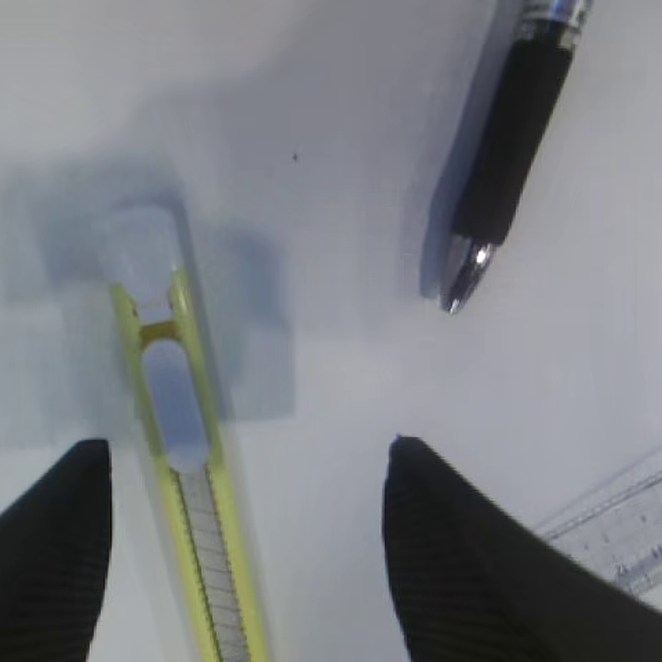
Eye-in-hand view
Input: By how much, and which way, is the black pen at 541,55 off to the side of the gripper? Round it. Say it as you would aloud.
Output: six centimetres right
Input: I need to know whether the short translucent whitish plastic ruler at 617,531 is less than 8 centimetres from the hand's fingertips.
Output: no
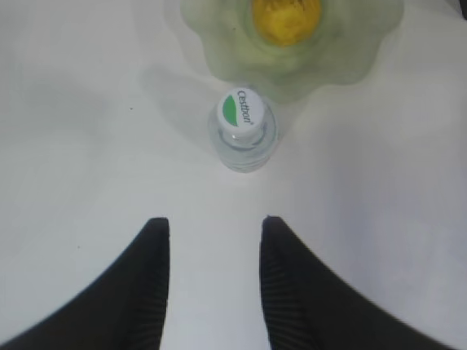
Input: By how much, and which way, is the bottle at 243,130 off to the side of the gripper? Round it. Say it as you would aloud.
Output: two centimetres right
